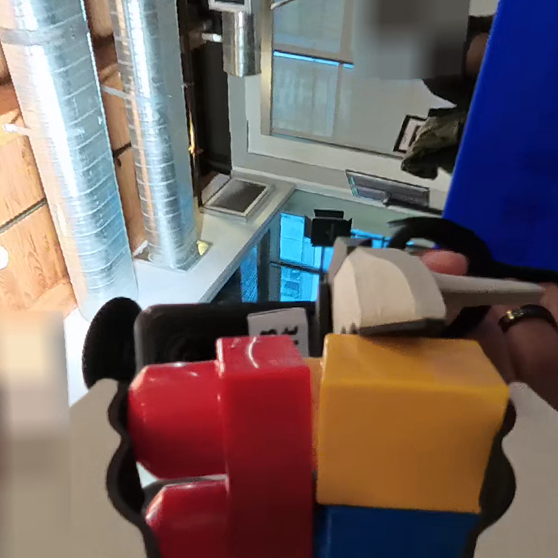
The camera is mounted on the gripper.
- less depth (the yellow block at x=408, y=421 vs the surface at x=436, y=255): The yellow block at x=408, y=421.
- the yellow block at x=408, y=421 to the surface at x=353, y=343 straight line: 0.026 m.
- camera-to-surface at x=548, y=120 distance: 0.265 m.
